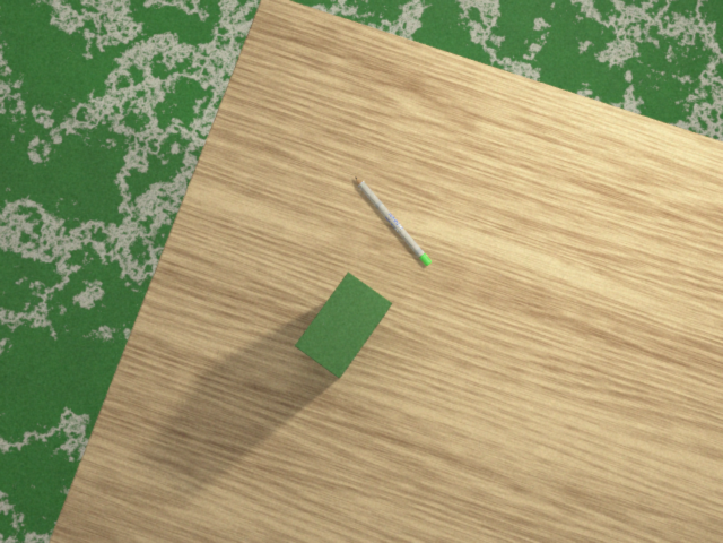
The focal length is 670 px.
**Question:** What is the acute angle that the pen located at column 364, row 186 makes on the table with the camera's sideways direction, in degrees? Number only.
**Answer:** 50

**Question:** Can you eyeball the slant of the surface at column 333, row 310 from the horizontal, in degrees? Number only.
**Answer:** 0

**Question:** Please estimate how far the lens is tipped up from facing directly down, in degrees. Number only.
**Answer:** 9

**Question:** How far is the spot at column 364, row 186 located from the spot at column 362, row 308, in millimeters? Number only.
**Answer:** 189

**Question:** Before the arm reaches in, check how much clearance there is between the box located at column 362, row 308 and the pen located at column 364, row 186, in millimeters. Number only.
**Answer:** 70

